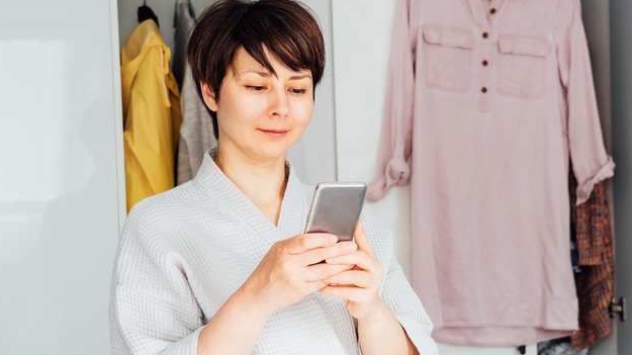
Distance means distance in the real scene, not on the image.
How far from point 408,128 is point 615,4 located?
0.88m

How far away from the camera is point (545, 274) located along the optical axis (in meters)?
2.56

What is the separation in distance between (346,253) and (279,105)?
242mm

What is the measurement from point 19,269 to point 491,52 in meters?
1.58

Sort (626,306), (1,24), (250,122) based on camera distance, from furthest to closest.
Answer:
(626,306) → (1,24) → (250,122)

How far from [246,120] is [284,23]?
0.50ft

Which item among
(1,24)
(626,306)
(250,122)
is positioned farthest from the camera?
(626,306)

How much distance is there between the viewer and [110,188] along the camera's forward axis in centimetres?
228

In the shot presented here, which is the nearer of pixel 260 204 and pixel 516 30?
pixel 260 204

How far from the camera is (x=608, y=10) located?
8.98 ft

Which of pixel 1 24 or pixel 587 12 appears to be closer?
pixel 1 24

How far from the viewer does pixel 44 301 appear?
7.28 ft

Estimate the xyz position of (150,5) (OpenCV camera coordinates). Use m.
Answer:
(-0.60, -0.62, 2.84)

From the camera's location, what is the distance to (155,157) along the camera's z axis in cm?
239

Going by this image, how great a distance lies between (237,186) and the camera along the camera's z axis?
4.06 ft

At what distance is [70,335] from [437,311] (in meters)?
1.10

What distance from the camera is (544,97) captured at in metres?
2.56

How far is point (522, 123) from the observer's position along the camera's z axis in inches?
99.8

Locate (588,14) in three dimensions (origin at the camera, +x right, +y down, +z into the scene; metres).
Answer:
(0.98, -0.59, 2.85)

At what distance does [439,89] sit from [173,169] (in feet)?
2.90

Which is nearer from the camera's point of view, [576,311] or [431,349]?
[431,349]

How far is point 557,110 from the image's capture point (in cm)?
258

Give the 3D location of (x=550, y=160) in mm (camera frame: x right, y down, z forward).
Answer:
(762, -56, 2555)
